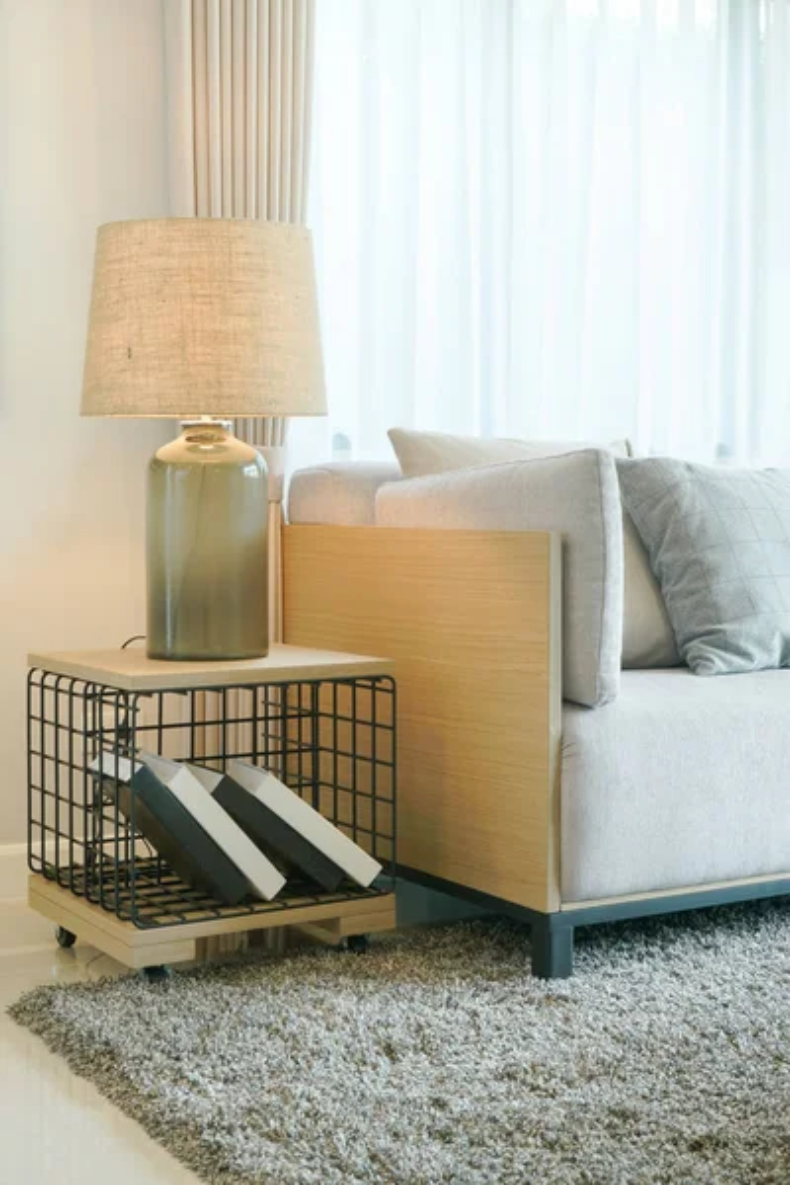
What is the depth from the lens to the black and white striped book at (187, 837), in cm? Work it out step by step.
Opposite edges: (107, 751), (241, 903)
Actual size across the view ≈ 31.1 cm
Size in pixels = √((241 - 107)² + (903 - 751)²) = 203 px
Focal length ≈ 1570 px
Depth = focal length × actual size / size in pixels = 1570 × 31.1 / 203 = 240.5 cm
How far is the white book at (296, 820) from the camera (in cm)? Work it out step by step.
Opposite edges: (233, 761), (376, 880)
Actual size across the view ≈ 29.3 cm
Size in pixels = √((376 - 233)² + (880 - 761)²) = 186 px
Depth = focal length × actual size / size in pixels = 1570 × 29.3 / 186 = 247.3 cm
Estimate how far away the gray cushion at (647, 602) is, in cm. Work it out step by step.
Opposite edges: (625, 514), (625, 669)
Actual size across the view ≈ 28.5 cm
Size in pixels = 669 - 514 = 155 px
Depth = focal length × actual size / size in pixels = 1570 × 28.5 / 155 = 288.7 cm
